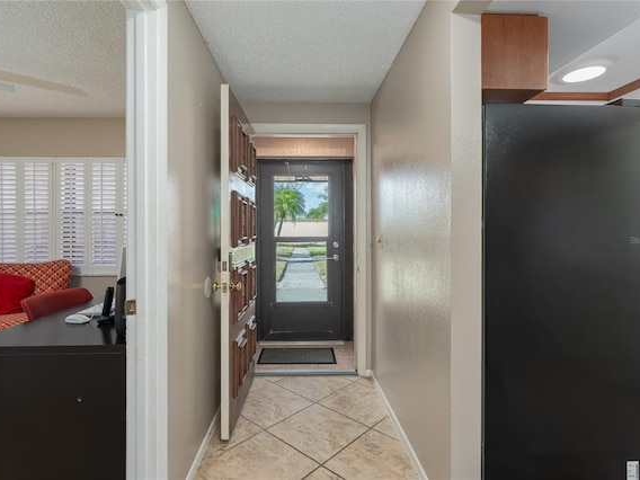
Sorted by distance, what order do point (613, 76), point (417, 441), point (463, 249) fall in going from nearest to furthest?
point (463, 249), point (417, 441), point (613, 76)

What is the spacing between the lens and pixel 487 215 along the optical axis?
4.75 feet

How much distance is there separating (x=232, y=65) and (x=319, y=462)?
2.47 metres

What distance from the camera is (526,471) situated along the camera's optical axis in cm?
146

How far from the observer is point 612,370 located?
1.48 meters

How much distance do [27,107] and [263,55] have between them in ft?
8.39

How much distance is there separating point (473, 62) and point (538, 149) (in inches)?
17.2

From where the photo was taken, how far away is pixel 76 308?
7.79ft

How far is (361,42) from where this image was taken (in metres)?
2.04

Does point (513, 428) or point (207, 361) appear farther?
point (207, 361)

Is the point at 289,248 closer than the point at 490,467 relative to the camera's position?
No

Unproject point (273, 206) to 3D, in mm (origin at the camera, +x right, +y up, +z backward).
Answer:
(-535, 377, -3956)

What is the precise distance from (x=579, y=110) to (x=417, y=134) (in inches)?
26.0

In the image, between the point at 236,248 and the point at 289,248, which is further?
the point at 289,248

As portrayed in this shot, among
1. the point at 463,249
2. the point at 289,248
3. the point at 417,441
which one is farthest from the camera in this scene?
the point at 289,248

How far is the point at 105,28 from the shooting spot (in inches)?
76.6

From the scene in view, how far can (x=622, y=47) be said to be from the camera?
2057 mm

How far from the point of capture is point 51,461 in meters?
1.38

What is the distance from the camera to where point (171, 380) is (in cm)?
151

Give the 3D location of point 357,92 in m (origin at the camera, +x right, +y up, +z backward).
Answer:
(0.30, 1.16, -2.78)

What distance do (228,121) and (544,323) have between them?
184 cm

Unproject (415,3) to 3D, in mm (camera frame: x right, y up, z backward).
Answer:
(454, 1132, -1691)

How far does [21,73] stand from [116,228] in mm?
1507
